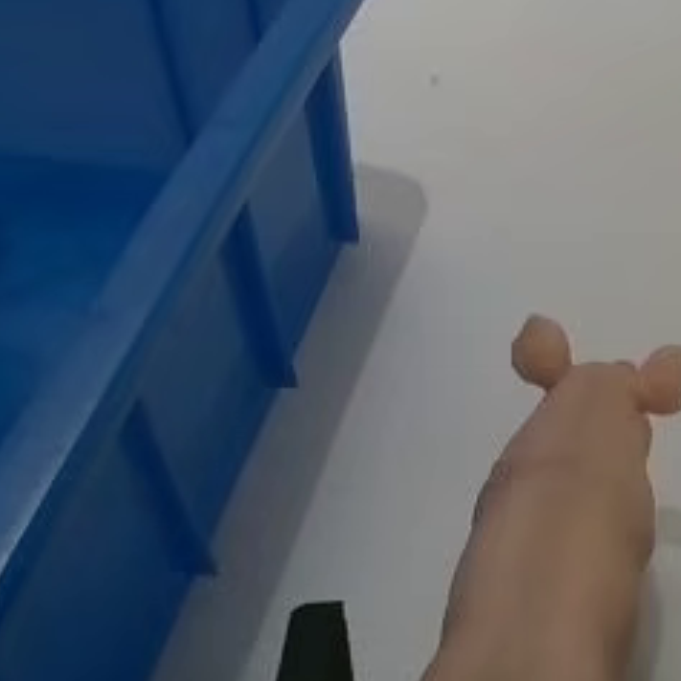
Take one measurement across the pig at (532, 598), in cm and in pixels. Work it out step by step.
Physical size: about 2.8 cm
Edges: (452, 581), (643, 622)
Size in the image = sqrt((643 - 452)^2 + (622 - 581)^2) = 195 px
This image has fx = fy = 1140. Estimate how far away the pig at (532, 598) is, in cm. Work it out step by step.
Depth = focal length * physical size / size in the image = 1140 * 2.8 / 195 = 16.4 cm
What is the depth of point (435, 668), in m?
0.152
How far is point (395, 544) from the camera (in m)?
0.217
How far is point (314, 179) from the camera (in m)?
0.243
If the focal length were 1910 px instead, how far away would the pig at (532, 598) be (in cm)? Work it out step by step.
Depth = focal length * physical size / size in the image = 1910 * 2.8 / 195 = 27.4 cm
